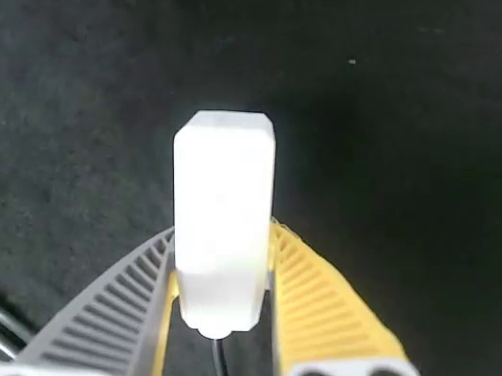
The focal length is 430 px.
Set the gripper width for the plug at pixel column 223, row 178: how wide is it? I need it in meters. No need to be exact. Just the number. 0.02
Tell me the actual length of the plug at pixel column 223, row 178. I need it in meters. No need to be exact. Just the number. 0.06
